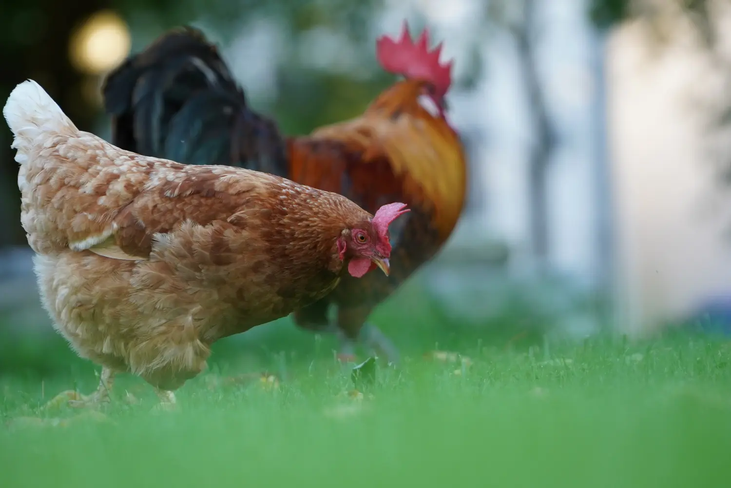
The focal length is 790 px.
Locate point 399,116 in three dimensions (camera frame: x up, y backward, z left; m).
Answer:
(0.89, -5.54, -0.24)

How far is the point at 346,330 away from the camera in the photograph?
5055 millimetres

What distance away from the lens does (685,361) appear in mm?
3816

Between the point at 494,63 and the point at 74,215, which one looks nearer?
the point at 74,215

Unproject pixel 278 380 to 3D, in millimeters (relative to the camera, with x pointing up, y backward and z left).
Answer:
(-746, -4340, 479)

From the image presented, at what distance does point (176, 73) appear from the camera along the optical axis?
16.4 feet

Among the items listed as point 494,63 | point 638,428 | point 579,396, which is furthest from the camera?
point 494,63

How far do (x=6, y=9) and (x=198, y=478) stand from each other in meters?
8.00

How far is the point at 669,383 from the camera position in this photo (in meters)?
3.27

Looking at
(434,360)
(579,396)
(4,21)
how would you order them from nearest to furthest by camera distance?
1. (579,396)
2. (434,360)
3. (4,21)

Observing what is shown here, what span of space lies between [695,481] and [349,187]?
3.13 meters

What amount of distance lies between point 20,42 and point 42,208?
250 inches

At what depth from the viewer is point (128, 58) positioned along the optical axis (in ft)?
16.8

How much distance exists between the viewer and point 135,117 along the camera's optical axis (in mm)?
4980

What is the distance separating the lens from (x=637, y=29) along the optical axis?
761 cm

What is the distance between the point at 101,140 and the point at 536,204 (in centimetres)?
846

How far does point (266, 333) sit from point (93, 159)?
4451mm

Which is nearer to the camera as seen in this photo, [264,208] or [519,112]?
[264,208]

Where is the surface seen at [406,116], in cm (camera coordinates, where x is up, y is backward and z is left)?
(88, -551, -28)

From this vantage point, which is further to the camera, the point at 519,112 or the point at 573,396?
the point at 519,112

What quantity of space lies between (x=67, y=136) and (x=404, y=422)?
2.23 metres

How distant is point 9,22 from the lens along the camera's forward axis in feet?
29.6

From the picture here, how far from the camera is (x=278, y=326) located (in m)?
8.10
